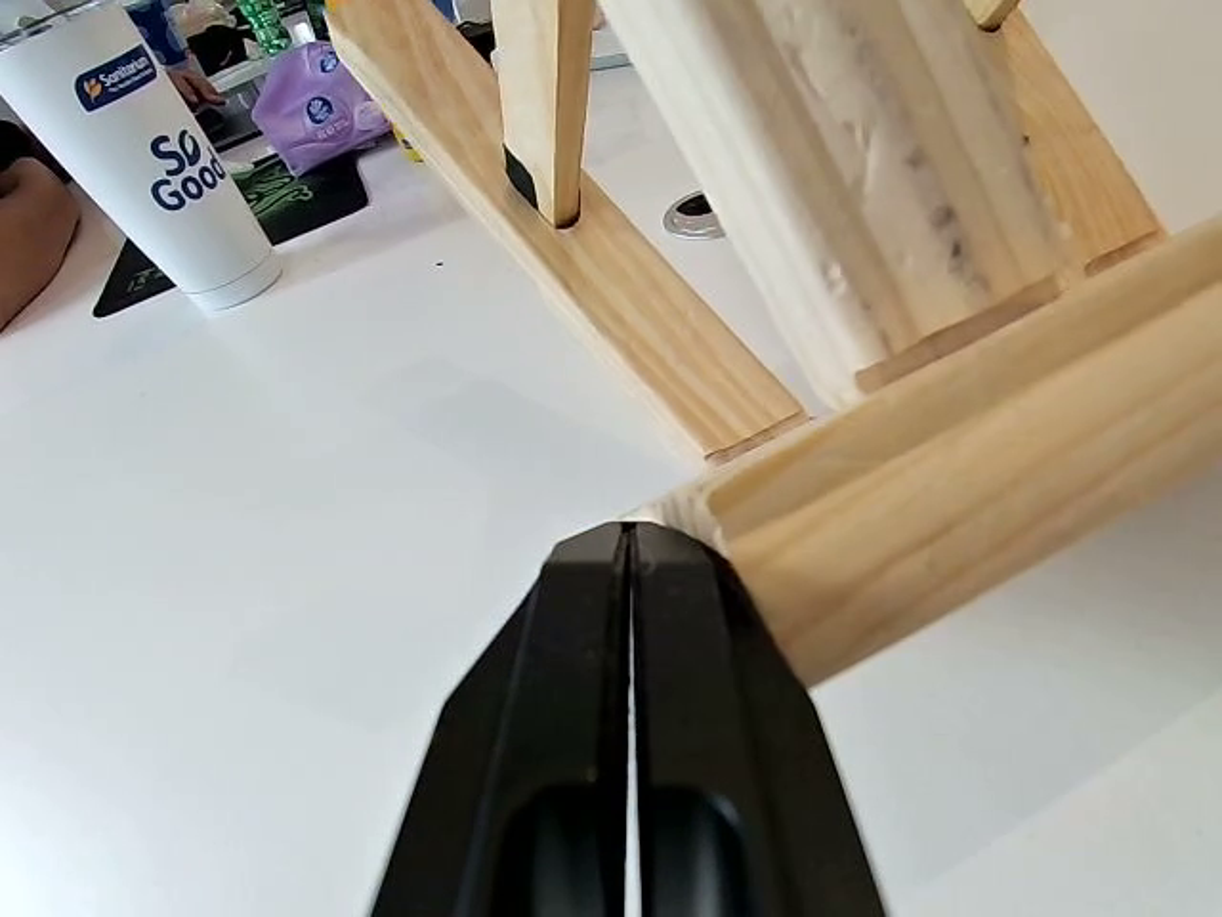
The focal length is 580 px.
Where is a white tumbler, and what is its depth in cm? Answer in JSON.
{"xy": [142, 161], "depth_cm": 34.8}
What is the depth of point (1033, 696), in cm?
14.9
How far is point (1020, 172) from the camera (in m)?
0.089
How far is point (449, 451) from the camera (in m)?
0.263
